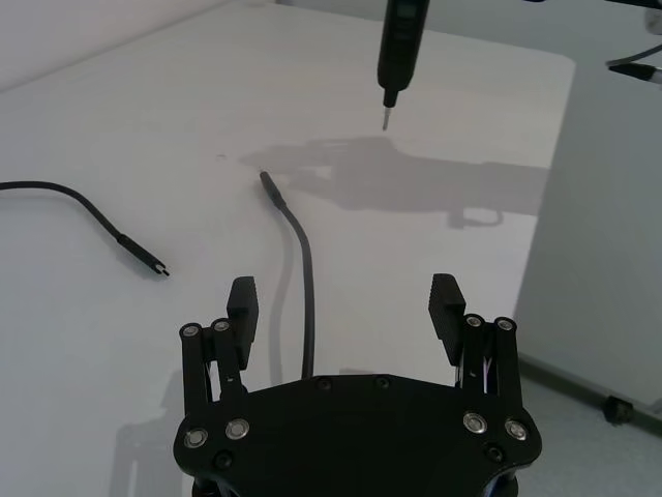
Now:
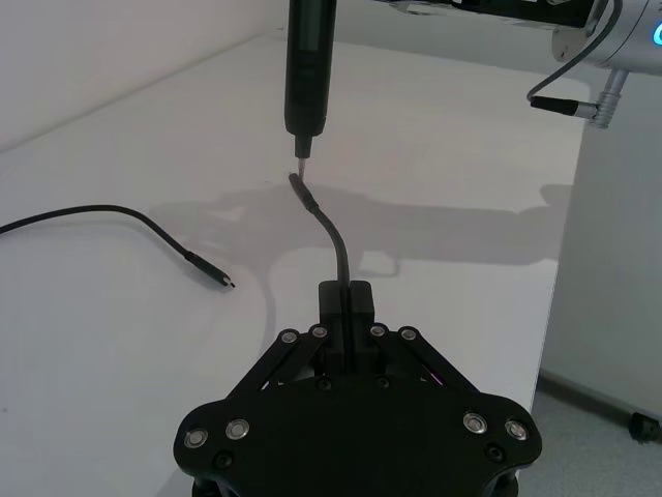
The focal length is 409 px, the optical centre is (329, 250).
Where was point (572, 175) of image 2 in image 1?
[551, 154]
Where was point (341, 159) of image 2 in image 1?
[304, 134]
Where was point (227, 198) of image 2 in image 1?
[173, 175]
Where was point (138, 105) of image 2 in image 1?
[88, 72]
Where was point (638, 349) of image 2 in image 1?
[617, 334]
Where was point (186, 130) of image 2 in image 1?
[138, 101]
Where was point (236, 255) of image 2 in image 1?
[176, 238]
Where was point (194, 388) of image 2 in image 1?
[110, 390]
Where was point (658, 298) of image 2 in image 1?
[638, 284]
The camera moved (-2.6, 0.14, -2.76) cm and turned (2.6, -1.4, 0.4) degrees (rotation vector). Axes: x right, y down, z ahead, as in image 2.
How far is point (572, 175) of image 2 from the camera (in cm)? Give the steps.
Same point in image 1: (551, 154)
Lens distortion: small
Corrected for the turn = (551, 154) rotated by (-2.6, 1.4, -0.4) degrees = (561, 171)
Parallax in x = 561 - 572 = -11 px
Pixels from centre = 561 - 329 = 232 px
Depth = (focal length * move right - pixels from centre * move ahead) / parallax = (409 * (-2.6) - 232 * (-2.76)) / (-11) = (-1063.4 - (-640.32)) / (-11) = -423.08 / (-11) = 38.5 cm
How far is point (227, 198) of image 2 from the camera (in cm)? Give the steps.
Same point in image 1: (173, 175)
Lens distortion: small
Corrected for the turn = (173, 175) rotated by (-2.6, 1.4, -0.4) degrees = (185, 196)
Parallax in x = 185 - 227 = -42 px
Pixels from centre = 185 - 329 = -144 px
Depth = (focal length * move right - pixels from centre * move ahead) / parallax = (409 * (-2.6) - (-144) * (-2.76)) / (-42) = (-1063.4 - 397.44) / (-42) = -1460.84 / (-42) = 34.8 cm
